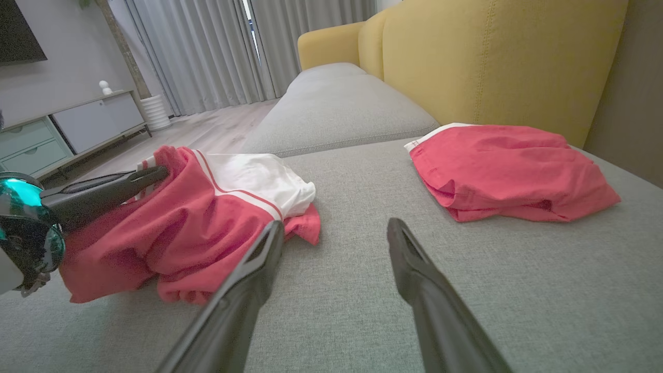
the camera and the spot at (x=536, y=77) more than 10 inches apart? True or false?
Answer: true
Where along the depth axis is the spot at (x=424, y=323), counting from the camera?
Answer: ~2.8 inches
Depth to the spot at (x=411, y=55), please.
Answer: ~36.0 inches
